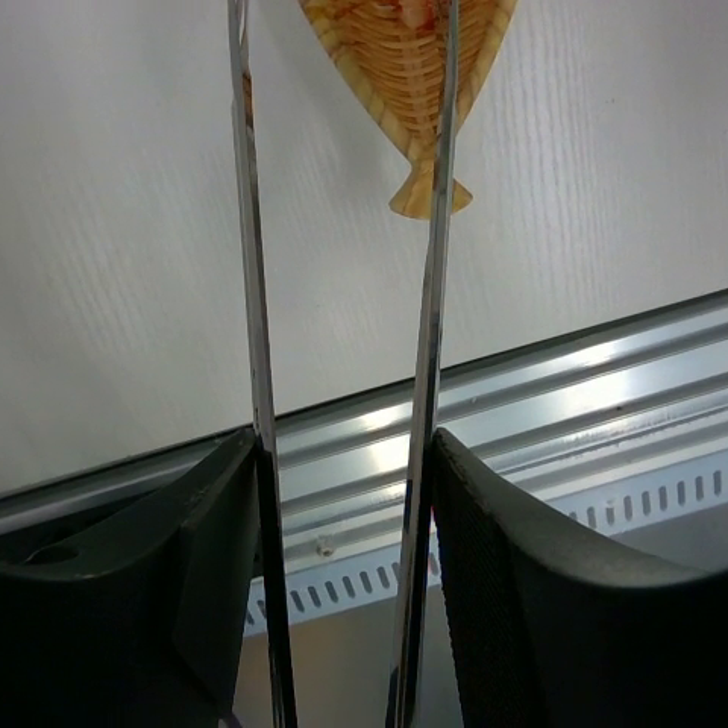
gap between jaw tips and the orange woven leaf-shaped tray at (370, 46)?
Roughly 0.164 meters.
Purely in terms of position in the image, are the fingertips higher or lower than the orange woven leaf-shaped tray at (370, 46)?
Lower.
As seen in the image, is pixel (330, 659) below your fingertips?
Yes.
